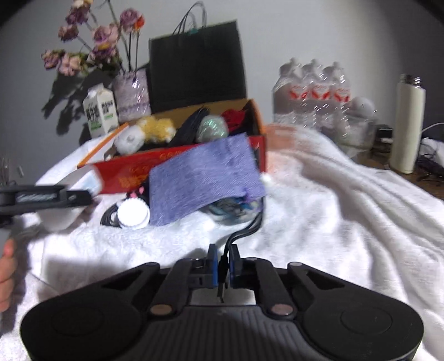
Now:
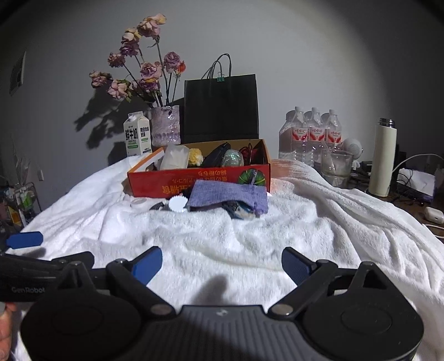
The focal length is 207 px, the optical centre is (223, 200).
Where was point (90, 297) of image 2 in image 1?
on the gripper
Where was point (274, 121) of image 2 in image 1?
[265, 77]
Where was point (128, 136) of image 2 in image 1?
[89, 115]
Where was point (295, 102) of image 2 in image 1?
[291, 54]
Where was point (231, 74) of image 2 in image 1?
[206, 25]
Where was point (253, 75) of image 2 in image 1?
[234, 23]
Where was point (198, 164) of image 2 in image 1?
[169, 139]
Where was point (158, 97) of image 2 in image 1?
[119, 63]
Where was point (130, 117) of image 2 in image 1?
[90, 93]
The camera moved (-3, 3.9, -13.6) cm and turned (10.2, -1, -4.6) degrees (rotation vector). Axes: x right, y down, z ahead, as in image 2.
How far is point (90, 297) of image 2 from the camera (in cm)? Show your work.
In image 1: it moves with the camera, so can't triangulate
Estimated depth ≈ 5.3 cm
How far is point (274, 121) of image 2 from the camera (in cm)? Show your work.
In image 1: (265, 77)
Lens distortion: too large to triangulate
Estimated depth ≈ 71.4 cm
